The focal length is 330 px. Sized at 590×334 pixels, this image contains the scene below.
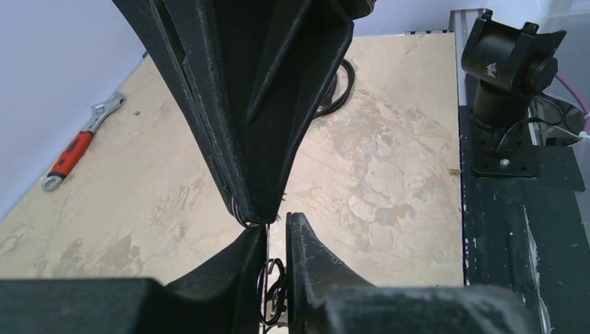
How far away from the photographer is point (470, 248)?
0.351 meters

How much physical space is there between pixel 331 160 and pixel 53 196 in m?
0.479

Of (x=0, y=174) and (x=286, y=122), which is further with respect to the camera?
(x=0, y=174)

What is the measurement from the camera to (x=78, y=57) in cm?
69.7

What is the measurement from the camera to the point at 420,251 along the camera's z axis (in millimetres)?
363

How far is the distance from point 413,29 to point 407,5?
52mm

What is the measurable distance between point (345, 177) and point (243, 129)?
14.12 inches

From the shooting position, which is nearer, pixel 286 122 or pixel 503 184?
pixel 286 122

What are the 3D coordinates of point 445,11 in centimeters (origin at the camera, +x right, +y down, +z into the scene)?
(29.2, -30.3, 62.8)

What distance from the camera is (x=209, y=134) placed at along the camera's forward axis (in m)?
0.102

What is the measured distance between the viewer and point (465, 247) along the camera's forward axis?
0.353m

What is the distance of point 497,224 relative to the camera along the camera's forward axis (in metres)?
0.357

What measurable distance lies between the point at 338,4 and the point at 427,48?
1.803 feet

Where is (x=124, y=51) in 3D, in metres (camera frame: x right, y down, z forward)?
(-0.418, -0.284, 0.804)

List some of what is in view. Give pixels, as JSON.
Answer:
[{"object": "keys", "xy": [273, 281]}]

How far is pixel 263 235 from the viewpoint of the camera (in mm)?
121

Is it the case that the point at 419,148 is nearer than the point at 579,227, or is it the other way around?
the point at 579,227

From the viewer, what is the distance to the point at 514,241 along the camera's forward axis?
0.342 metres
